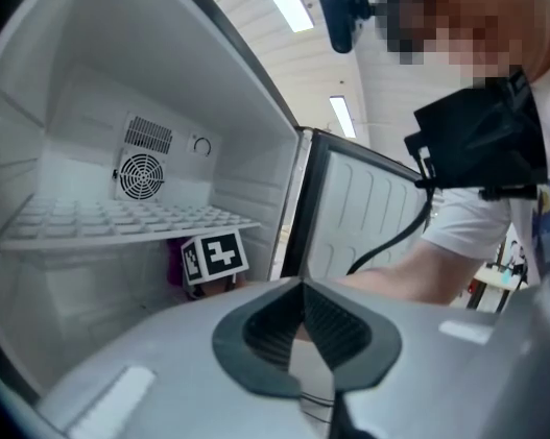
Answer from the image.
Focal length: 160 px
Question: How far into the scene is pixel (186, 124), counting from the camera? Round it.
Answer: 0.27 metres

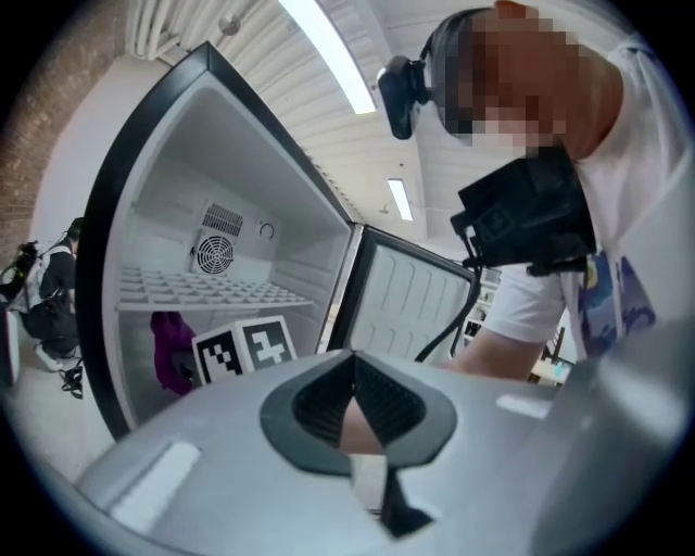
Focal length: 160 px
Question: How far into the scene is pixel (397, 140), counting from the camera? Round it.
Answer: 1.64 metres

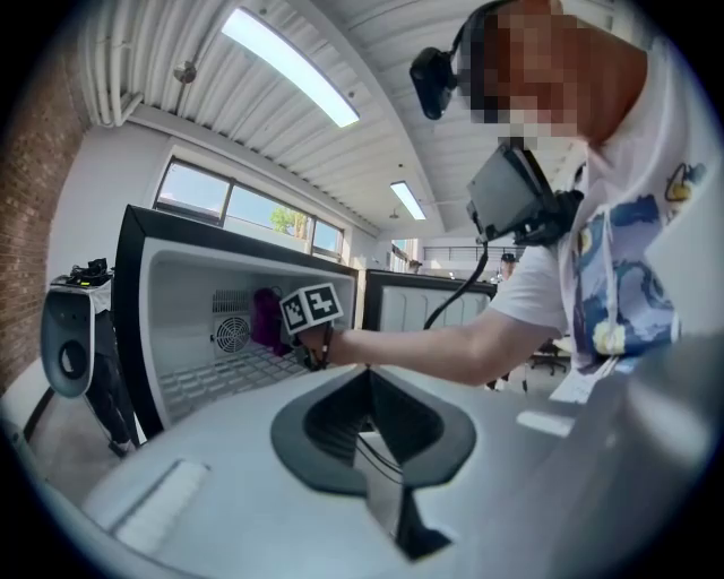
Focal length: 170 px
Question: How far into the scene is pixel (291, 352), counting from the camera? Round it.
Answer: 0.35 metres

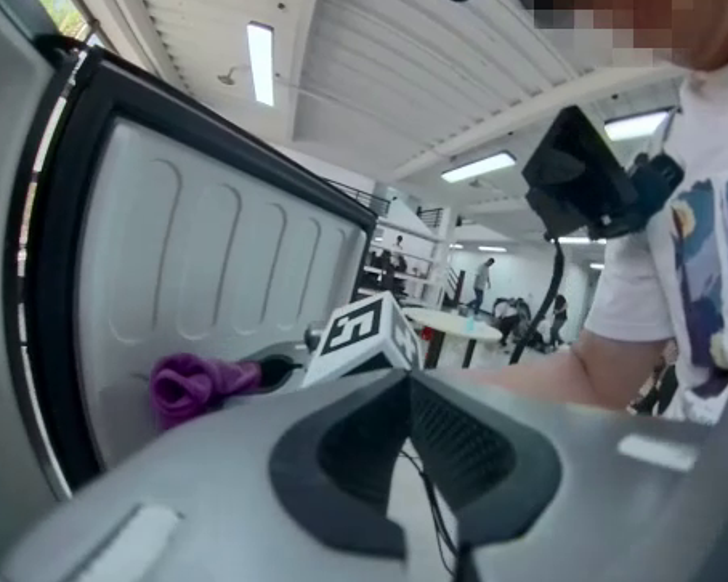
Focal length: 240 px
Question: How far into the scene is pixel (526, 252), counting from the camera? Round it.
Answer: 3.83 metres

